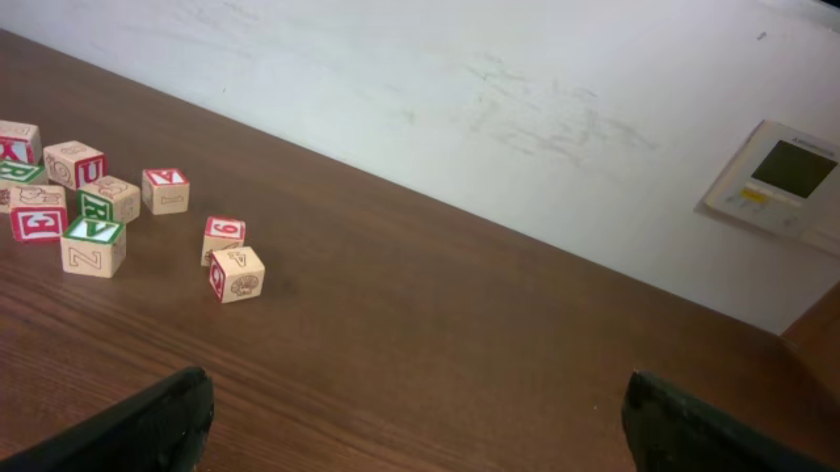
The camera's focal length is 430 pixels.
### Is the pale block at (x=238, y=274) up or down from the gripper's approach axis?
Down.

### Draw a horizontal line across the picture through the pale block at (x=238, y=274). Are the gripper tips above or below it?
Below.

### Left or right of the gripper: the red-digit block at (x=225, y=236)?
Left.

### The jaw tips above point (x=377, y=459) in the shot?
Yes.

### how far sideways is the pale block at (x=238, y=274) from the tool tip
Left: 5.3 inches.

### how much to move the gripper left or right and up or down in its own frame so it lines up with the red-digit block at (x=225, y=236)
Left: 6.2 inches / down: 2.9 inches.

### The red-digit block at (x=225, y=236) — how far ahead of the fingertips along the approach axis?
About 9.5 inches.

